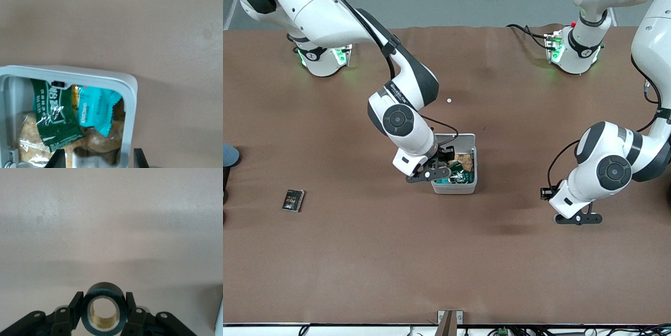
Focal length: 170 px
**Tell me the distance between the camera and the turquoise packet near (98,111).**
16.6 cm

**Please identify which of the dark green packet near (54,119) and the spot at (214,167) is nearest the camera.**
the dark green packet near (54,119)

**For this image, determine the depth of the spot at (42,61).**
29.6 cm

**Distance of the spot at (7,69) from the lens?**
16.8 cm

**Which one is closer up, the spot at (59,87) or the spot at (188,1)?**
the spot at (59,87)

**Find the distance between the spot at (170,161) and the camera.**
27.1 cm

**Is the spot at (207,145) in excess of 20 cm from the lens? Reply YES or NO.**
YES

